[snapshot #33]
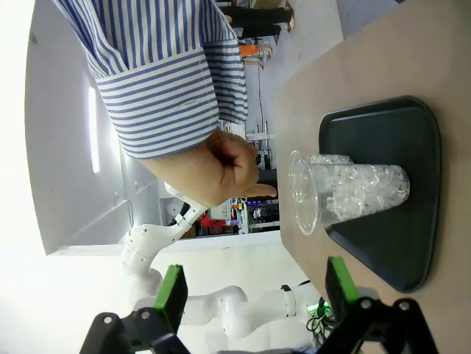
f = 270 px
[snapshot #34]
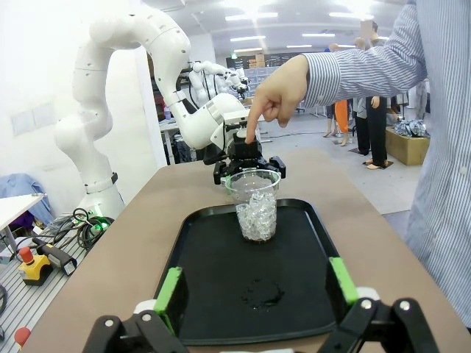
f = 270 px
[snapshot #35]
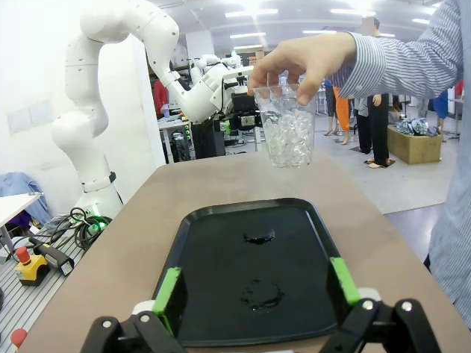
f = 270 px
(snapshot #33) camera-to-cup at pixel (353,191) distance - 28 centimeters
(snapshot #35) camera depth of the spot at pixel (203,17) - 457 centimeters
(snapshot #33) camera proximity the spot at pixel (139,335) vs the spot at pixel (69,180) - The spot at pixel (139,335)
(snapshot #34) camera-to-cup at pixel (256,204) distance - 40 centimeters
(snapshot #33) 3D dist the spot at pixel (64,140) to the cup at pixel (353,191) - 256 centimeters
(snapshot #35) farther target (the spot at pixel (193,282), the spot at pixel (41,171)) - The spot at pixel (41,171)
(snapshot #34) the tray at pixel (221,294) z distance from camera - 33 centimeters
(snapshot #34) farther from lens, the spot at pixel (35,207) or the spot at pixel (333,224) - The spot at pixel (35,207)
